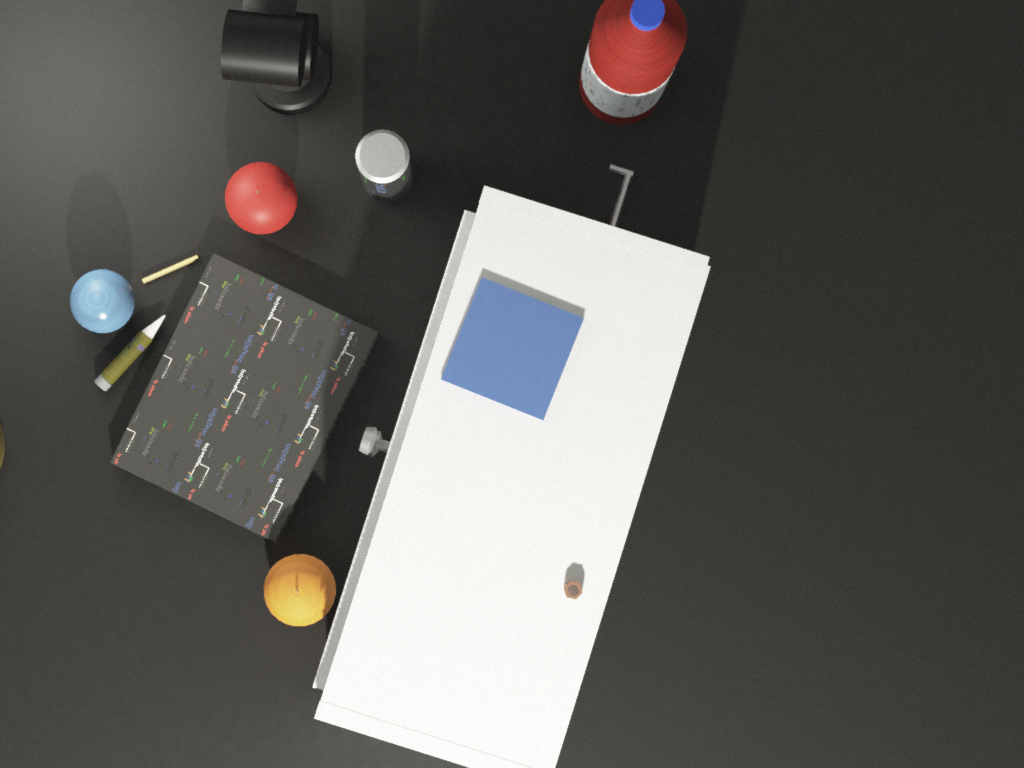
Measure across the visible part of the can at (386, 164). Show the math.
Real span ≈ 5.1 cm
Opposite edges: (360, 174), (409, 157)
Apparent span = √((409 - 360)² + (174 - 157)²) = 52 px
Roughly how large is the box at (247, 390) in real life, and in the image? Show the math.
Real span ≈ 23.9 cm
Opposite edges: (193, 502), (295, 292)
Apparent span = √((295 - 193)² + (502 - 292)²) = 233 px
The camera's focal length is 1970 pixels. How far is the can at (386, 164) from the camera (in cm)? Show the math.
Distance = focal length · real span / apparent span = 1970 · 5.1 / 52 = 193.2 cm
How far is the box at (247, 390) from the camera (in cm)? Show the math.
Distance = focal length · real span / apparent span = 1970 · 23.9 / 233 = 202.1 cm
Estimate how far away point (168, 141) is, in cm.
206.3
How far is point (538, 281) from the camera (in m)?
1.86
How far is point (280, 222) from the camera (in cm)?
201.4
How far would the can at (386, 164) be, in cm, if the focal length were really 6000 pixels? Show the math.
Distance = focal length · real span / apparent span = 6000 · 5.1 / 52 = 588.5 cm
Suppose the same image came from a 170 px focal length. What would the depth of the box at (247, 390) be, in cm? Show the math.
Distance = focal length · real span / apparent span = 170 · 23.9 / 233 = 17.4 cm
